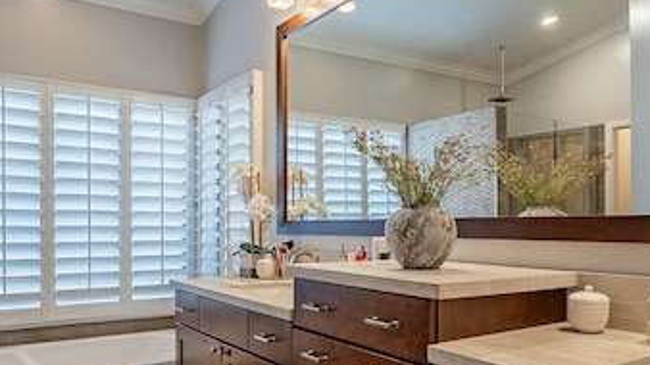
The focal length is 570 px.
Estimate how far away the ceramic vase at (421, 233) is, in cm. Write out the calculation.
Opposite edges: (385, 236), (457, 236)
True size ≈ 21.9 cm
Size in the image = 457 − 385 = 72 px
Distance from the camera = focal length × true size ÷ size in the image = 570 × 21.9 ÷ 72 = 173.4 cm
